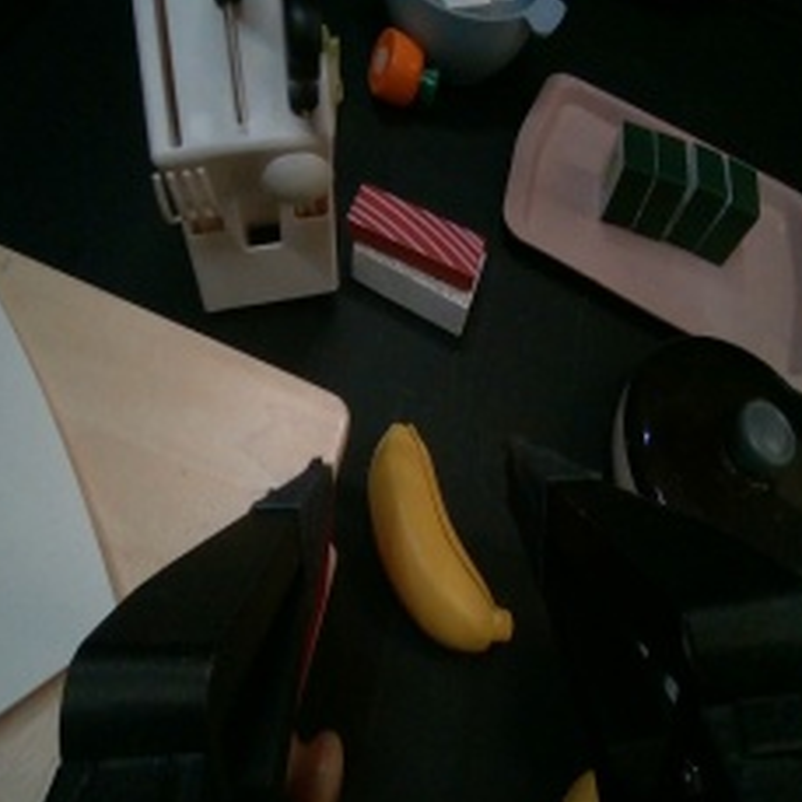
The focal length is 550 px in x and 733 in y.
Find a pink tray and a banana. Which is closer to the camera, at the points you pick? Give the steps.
Pink tray: pixel (590, 187), depth ≈ 39.5 cm
Banana: pixel (436, 544), depth ≈ 23.9 cm
Depths: 23.9 < 39.5
Closer to the camera: banana
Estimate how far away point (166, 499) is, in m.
0.143
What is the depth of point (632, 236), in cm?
38.0
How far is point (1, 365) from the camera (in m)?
0.149
